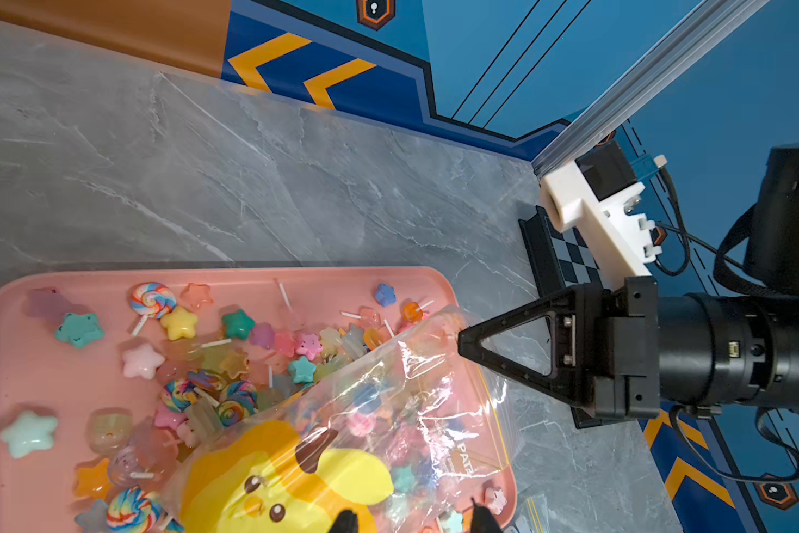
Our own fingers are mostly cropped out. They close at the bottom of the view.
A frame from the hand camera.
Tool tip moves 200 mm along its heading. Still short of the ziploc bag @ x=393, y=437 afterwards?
no
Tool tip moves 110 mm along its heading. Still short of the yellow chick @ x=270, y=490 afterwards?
no
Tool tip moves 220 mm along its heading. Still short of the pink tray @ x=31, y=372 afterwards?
no
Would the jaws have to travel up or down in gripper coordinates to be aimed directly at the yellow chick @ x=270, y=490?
down
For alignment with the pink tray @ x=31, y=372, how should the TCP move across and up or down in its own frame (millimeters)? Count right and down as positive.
[-234, 39]
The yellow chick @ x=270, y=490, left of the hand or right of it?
left
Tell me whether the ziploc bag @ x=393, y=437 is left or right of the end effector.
left
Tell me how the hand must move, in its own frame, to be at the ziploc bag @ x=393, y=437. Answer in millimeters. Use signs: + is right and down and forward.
[-13, 60, 93]
